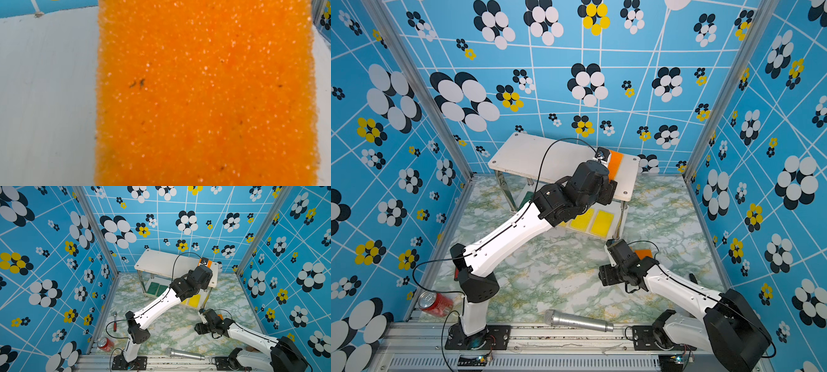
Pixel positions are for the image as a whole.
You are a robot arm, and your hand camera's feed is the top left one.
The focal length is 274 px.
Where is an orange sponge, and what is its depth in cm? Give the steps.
Position in the image: (204, 110)
Endpoints: (96, 148), (317, 148)
Size in pixels = 317 - 96 = 221 px
True size ≈ 6.6 cm
Distance from the camera = focal length · true size / size in pixels = 274 · 6.6 / 221 = 8.2 cm
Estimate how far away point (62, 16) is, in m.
0.203
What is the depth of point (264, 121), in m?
0.081
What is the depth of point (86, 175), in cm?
13.3
